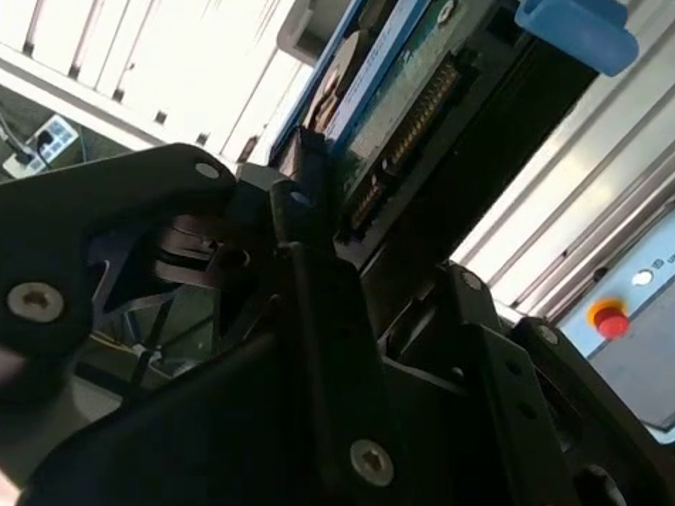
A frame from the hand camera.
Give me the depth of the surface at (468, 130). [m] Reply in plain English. The depth of the surface at (468, 130) is 0.113 metres.
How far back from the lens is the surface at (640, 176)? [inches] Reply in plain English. The depth of the surface at (640, 176) is 20.2 inches.
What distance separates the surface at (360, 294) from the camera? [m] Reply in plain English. The distance between the lens and the surface at (360, 294) is 0.094 metres.
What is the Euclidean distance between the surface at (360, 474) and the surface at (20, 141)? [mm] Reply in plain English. The 3D distance between the surface at (360, 474) and the surface at (20, 141) comes to 1572 millimetres.
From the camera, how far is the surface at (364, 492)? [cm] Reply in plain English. The surface at (364, 492) has a depth from the camera of 6.2 centimetres.
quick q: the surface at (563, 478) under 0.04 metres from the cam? No
